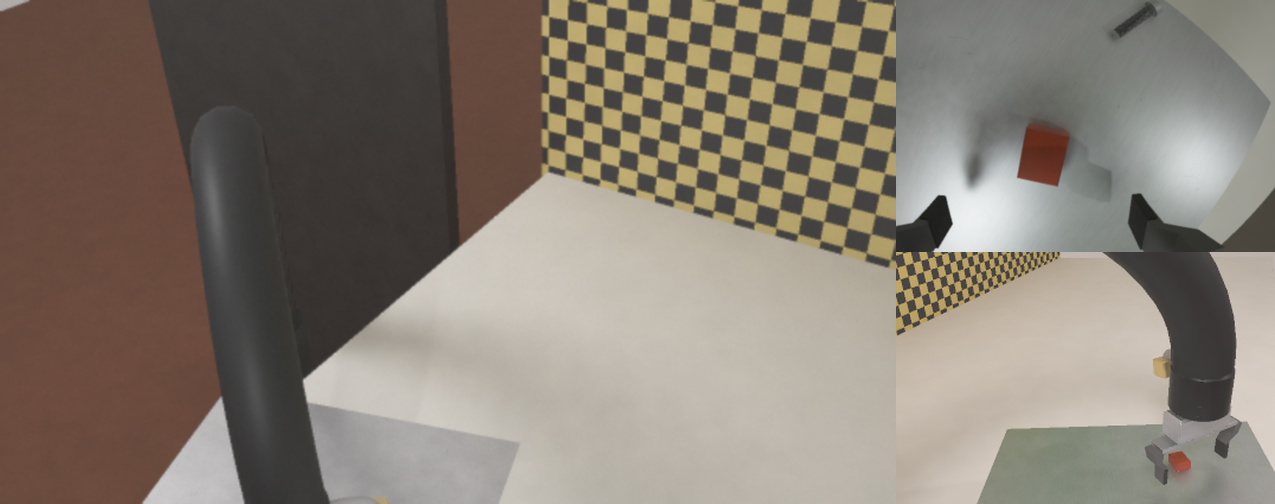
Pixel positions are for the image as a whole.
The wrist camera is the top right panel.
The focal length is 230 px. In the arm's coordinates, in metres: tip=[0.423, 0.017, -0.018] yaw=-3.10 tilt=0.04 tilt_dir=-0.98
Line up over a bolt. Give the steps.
Bolt: pixel (1139, 18)
Spot straight below the gripper: (1040, 198)
Offset right in the image ≈ 0.053 m
Offset up in the image ≈ 0.098 m
Image right, in the arm's axes = (cos(yaw), sin(yaw)) = (cos(-3.10), sin(-3.10)) = (-0.999, -0.042)
Image up, in the arm's axes = (-sin(yaw), cos(yaw)) = (0.042, -0.999)
Move = offset right · image right + offset up · image up = 0.053 · (-0.999, -0.042) + 0.098 · (0.042, -0.999) = (-0.049, -0.100) m
Target = tip + move = (0.423, 0.017) + (-0.049, -0.100) = (0.374, -0.083) m
Distance to move = √((-0.049)² + (-0.100)²) = 0.111 m
Already lined up (within 0.02 m)? 0.111 ≥ 0.02, so no
